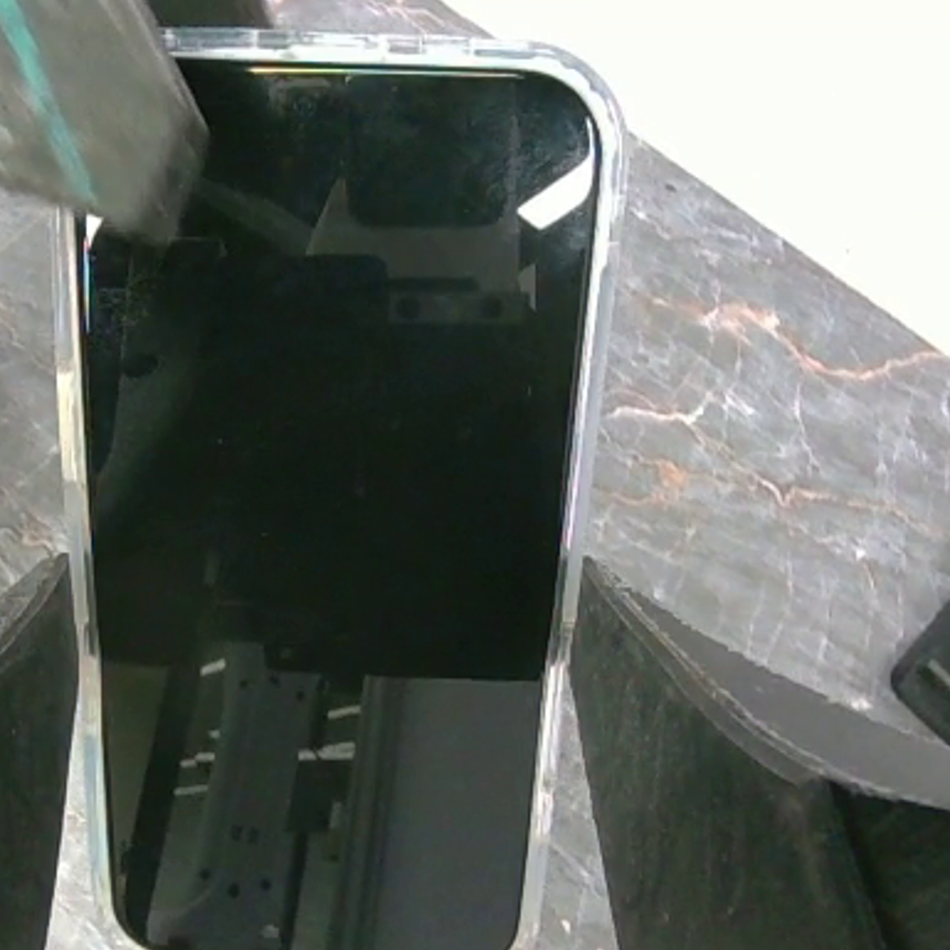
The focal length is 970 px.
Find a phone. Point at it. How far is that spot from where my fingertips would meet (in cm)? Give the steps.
Where the fingertips would meet: pixel (336, 591), depth ≈ 14.9 cm
Phone: pixel (329, 430), depth ≈ 13.4 cm
Ahead = object depth − fingertip depth = 13.4 − 14.9 = -1.5 cm
Right of the fingertips ≈ -0.1 cm
Down from the fingertips ≈ -2.4 cm
Straight-line distance = √(ahead² + right² + down²) = √((-1.5)² + (-0.1)² + (-2.4)²) = 2.8 cm
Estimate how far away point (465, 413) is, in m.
0.133
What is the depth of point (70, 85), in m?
0.082
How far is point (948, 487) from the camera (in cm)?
38.7
